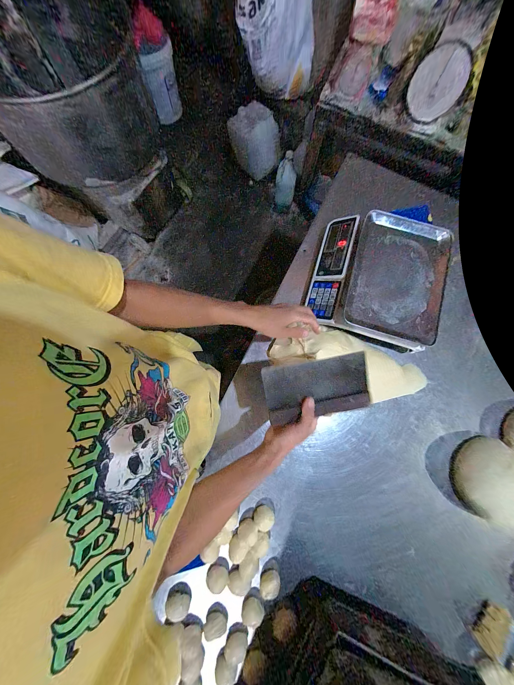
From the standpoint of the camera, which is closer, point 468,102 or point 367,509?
point 367,509

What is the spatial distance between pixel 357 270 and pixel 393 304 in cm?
12.1

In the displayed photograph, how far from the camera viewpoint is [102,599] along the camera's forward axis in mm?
157

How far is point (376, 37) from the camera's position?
0.73 metres

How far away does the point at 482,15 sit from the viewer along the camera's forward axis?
2.100 ft

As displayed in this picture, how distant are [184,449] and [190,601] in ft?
1.62

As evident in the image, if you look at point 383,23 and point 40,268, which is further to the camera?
point 383,23

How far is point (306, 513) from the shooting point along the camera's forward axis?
1.860ft

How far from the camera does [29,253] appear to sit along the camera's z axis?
195mm

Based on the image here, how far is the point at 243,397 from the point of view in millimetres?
610

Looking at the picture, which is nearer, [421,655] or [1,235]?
[1,235]

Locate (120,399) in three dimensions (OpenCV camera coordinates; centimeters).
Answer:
(-12.5, 5.2, 20.1)

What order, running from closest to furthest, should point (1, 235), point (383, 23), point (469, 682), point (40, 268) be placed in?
1. point (1, 235)
2. point (40, 268)
3. point (469, 682)
4. point (383, 23)

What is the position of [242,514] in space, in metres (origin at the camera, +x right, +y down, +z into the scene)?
(-0.038, 0.437, 0.560)

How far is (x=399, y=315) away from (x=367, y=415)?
0.28 m

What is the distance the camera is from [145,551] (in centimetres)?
20.2

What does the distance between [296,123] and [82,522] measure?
4.091 feet

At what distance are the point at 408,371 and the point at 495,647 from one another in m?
0.62

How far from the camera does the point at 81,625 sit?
143 mm

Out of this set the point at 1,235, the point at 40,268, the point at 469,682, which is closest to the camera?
the point at 1,235

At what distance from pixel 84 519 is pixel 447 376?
819 millimetres

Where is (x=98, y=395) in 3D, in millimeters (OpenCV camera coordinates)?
(-131, 43, 181)

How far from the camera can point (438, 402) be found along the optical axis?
613mm
